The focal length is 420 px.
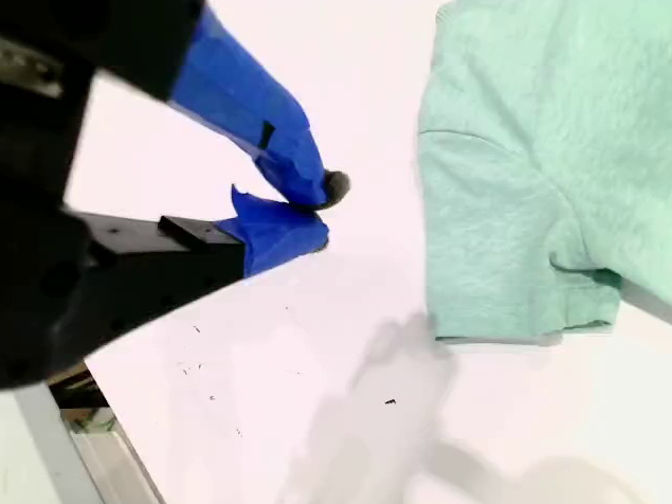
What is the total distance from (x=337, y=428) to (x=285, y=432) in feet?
0.107

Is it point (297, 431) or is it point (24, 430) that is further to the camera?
point (24, 430)

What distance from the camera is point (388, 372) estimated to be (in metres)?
0.183

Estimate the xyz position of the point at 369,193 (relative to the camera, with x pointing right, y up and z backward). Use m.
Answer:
(0.016, 0.028, -0.199)

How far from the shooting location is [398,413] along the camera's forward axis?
177mm

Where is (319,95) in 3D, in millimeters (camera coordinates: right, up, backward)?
(-9, 84, -226)

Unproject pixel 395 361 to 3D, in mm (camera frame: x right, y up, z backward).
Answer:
(26, -48, -182)

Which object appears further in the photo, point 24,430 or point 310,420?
point 24,430

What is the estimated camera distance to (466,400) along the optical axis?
6.39 inches

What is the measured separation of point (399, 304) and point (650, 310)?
9.0cm

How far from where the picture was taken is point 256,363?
0.227 m

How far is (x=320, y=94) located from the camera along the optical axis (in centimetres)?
22.6

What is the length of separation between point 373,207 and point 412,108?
0.049 meters

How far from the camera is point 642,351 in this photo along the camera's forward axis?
132mm

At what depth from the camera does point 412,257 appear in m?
0.182

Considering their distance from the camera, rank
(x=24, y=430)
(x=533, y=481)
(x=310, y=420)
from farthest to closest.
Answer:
(x=24, y=430), (x=310, y=420), (x=533, y=481)

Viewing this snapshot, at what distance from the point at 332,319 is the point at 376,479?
0.239 feet

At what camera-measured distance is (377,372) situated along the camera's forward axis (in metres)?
0.186

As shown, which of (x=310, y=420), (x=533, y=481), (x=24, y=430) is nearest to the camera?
(x=533, y=481)

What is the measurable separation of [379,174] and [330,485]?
5.77 inches

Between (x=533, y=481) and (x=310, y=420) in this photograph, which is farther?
(x=310, y=420)

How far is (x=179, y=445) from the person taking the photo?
25.0 cm

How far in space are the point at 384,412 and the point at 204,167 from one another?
0.174 metres
